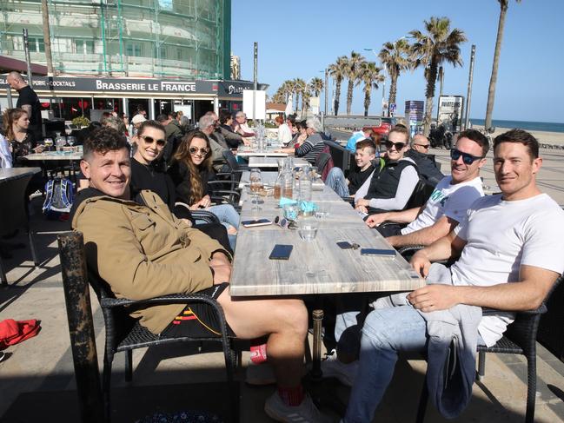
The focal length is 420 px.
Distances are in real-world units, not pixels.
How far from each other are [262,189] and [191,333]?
1992 mm

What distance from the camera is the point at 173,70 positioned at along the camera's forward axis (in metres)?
32.1

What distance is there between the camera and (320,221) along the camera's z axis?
9.77 feet

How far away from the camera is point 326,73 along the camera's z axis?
58562 mm

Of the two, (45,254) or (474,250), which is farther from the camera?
(45,254)

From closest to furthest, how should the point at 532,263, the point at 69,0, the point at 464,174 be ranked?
the point at 532,263 → the point at 464,174 → the point at 69,0

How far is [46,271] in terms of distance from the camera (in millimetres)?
4512

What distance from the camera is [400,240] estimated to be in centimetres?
329

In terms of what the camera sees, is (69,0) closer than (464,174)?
No

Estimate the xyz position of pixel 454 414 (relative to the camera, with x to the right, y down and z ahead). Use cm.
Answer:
(82, 97, 204)

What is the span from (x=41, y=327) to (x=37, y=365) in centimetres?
56

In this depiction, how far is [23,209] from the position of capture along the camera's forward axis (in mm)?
4406

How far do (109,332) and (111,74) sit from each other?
106 feet

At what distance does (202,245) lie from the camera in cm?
272

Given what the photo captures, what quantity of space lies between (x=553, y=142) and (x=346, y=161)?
3602cm

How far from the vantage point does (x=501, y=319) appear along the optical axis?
7.05 feet

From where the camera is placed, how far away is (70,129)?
508 inches

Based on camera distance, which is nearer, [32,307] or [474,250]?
[474,250]

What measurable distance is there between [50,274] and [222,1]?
118ft

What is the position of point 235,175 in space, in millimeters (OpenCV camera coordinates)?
(-742, -564, 6719)

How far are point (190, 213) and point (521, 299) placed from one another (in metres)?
2.72

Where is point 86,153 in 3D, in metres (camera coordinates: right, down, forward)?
(-1.12, -0.33, 2.44)

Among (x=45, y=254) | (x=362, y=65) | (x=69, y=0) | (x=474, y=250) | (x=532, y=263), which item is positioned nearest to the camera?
(x=532, y=263)
